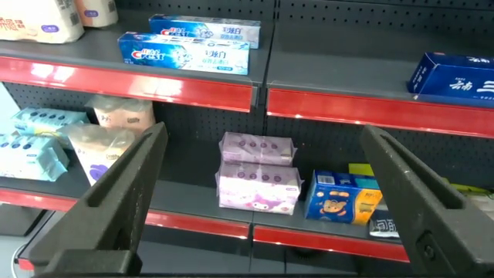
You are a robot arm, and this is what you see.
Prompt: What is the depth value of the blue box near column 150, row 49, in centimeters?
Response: 37.7 centimetres.

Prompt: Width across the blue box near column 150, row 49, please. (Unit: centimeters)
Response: 4.7 centimetres.

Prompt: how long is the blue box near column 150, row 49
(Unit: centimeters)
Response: 19.5 centimetres.

